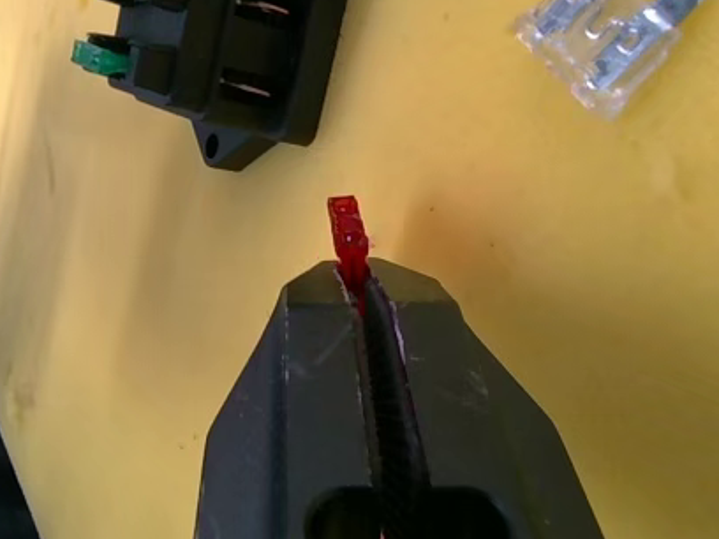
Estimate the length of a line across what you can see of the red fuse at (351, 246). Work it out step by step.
Physical size ≈ 1.7 cm
Edges: (342, 197), (362, 300)
Size in the image = √((362 - 342)² + (300 - 197)²) = 105 px
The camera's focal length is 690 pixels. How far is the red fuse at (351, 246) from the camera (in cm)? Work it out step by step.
Depth = focal length × physical size / size in the image = 690 × 1.7 / 105 = 11.2 cm
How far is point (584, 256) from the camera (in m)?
0.086
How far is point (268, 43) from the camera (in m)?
0.129
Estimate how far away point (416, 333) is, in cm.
7.9
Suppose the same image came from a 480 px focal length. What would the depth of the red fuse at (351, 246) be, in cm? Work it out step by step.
Depth = focal length × physical size / size in the image = 480 × 1.7 / 105 = 7.8 cm
